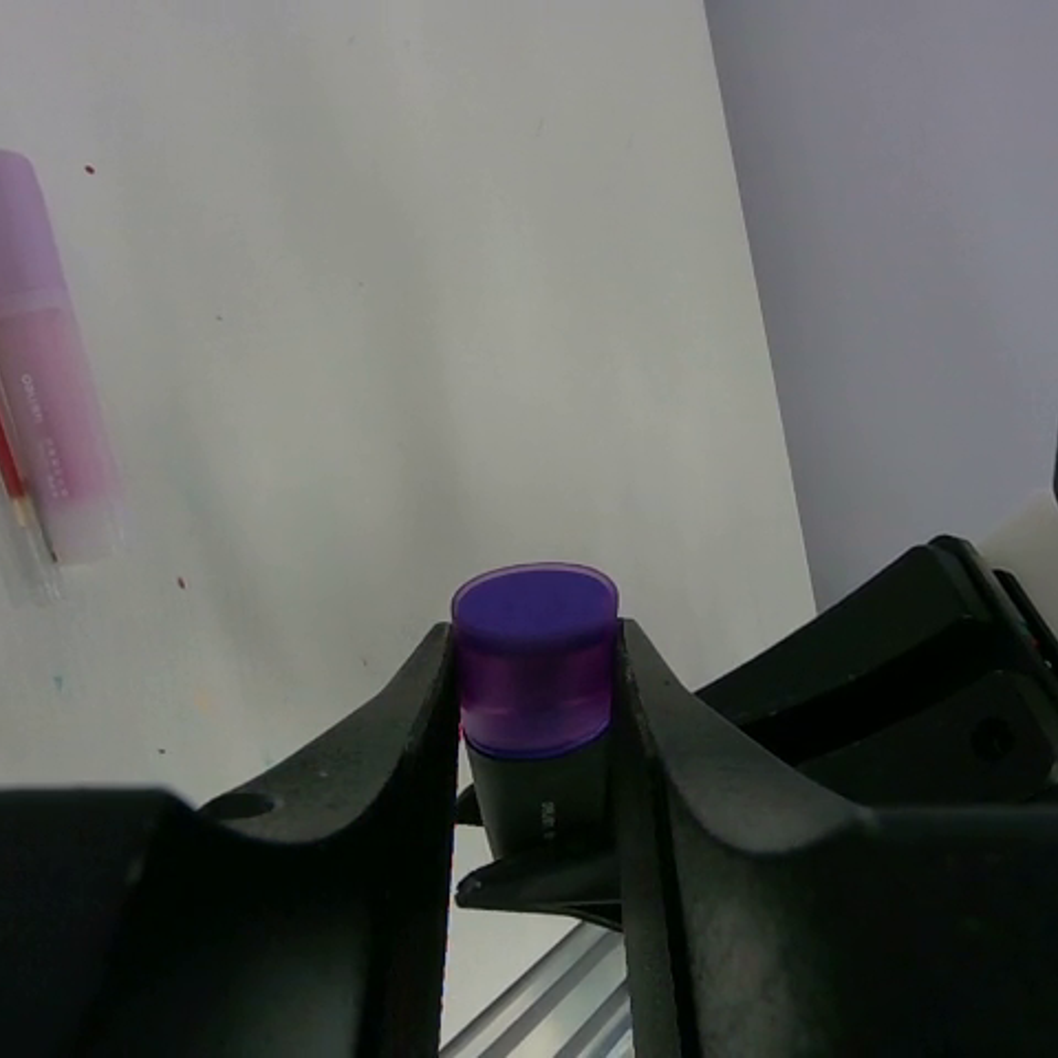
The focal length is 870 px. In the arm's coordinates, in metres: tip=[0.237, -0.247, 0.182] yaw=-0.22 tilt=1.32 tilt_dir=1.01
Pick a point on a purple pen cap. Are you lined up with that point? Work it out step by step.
Purple pen cap: at (532, 627)
Spot straight below the gripper: (66, 695)
Offset right in the image ≈ -0.016 m, ignoring height (the point only appears right of the landing spot because of the viewpoint)
Offset up in the image ≈ -0.001 m
Image right, in the arm's axes = (cos(yaw), sin(yaw)) = (cos(-0.22), sin(-0.22)) = (0.976, -0.218)
Image up, in the arm's axes = (-sin(yaw), cos(yaw)) = (0.218, 0.976)
Move = offset right × image right + offset up × image up = -0.016 × (0.976, -0.218) + (-0.001) × (0.218, 0.976) = (-0.016, 0.003) m
New position = tip + move = (0.237, -0.247) + (-0.016, 0.003) = (0.221, -0.244) m
Distance to move = √((-0.016)² + 0.003²) = 0.016 m
Lined up (within 0.02 m)? 0.016 < 0.02, so yes
